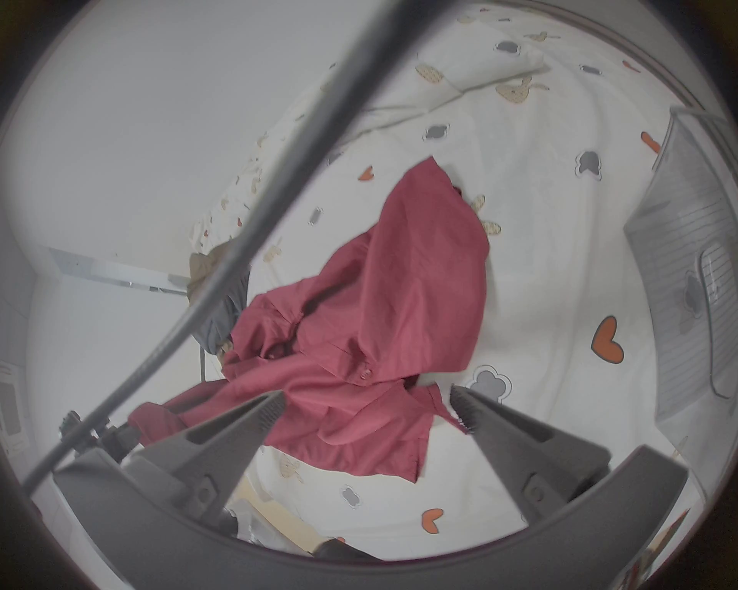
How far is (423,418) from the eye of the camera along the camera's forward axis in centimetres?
19.3

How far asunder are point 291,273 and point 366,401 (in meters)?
0.32

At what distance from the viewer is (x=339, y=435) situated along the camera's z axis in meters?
0.21

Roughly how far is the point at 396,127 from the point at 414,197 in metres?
0.21

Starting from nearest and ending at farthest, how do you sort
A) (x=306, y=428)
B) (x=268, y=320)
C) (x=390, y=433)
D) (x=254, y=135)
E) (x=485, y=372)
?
1. (x=485, y=372)
2. (x=390, y=433)
3. (x=306, y=428)
4. (x=268, y=320)
5. (x=254, y=135)

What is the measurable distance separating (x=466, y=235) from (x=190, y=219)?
1.69 metres

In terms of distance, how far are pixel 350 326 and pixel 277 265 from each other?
32.0 cm

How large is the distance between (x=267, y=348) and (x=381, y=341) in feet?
0.83

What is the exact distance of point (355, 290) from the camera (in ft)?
0.88

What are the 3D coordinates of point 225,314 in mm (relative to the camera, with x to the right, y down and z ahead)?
(-435, 57, 524)

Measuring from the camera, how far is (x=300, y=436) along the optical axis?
0.25 meters

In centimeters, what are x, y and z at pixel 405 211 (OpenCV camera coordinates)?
(4.4, -9.9, 22.4)

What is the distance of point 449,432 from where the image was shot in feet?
0.60

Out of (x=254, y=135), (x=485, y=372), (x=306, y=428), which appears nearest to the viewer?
(x=485, y=372)

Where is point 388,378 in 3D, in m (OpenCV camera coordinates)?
(0.021, 0.088, 0.201)

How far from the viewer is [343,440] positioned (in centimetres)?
20.3

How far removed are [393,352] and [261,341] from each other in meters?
0.29

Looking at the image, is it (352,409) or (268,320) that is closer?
(352,409)

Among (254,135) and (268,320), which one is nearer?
(268,320)

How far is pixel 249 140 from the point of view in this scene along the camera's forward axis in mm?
711

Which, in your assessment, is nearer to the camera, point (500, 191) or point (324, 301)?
point (500, 191)

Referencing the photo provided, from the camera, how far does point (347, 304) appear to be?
0.27 meters

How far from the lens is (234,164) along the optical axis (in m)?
0.81
